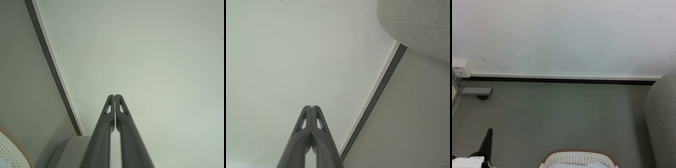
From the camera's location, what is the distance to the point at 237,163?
2.777 ft

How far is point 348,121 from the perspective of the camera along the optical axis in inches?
34.82

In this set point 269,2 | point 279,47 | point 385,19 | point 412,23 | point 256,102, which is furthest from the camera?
point 256,102

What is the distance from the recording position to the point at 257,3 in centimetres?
53.3

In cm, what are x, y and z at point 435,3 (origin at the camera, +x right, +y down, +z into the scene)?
(13.6, -11.3, 23.4)

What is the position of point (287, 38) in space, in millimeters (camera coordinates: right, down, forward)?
(-216, -195, 609)

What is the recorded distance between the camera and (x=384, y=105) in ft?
2.64

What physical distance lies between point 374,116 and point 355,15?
0.53 metres

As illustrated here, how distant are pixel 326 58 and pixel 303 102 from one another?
0.26 meters

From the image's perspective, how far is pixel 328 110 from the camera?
2.685ft

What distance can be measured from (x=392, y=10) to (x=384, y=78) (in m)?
0.50

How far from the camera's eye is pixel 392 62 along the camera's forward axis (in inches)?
30.13

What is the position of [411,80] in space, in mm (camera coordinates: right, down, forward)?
(312, -13, 687)

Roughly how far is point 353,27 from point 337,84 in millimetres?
269

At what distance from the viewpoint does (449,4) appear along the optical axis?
0.21 metres

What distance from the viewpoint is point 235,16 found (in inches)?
20.87

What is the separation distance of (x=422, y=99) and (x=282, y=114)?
66.1cm

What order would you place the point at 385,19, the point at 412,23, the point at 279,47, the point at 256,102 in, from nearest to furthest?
the point at 412,23 < the point at 385,19 < the point at 279,47 < the point at 256,102

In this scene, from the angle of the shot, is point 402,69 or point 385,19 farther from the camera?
point 402,69

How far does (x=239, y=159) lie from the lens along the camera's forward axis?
2.743 ft

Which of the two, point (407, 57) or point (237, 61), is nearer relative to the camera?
point (237, 61)

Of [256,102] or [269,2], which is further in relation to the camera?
[256,102]

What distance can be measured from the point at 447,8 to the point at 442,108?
1.362ft
